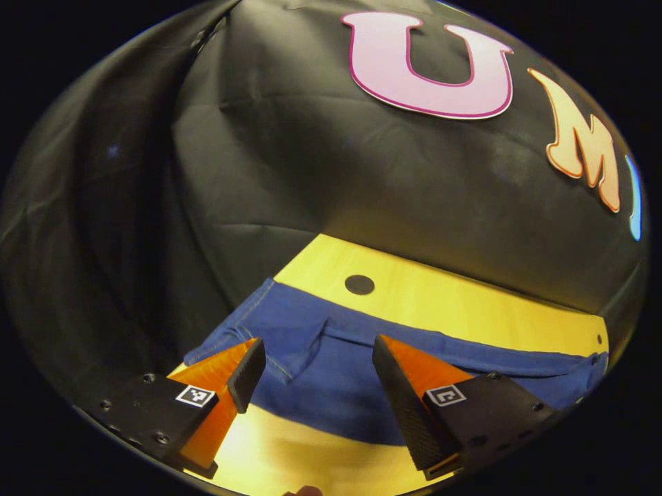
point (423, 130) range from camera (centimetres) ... 30.3
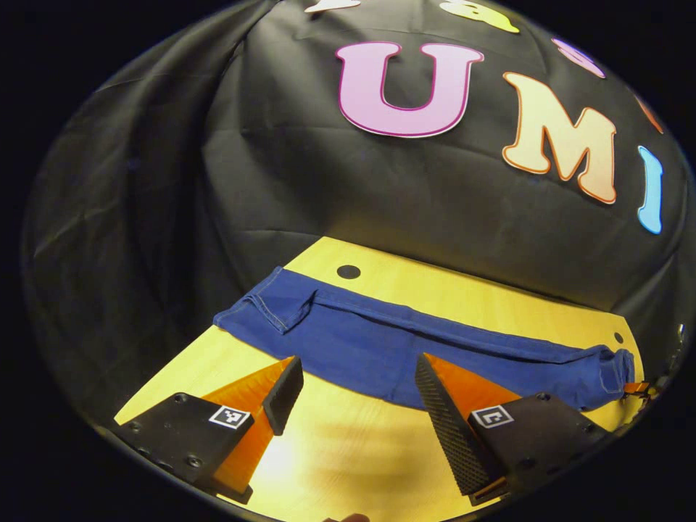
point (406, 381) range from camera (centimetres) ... 28.2
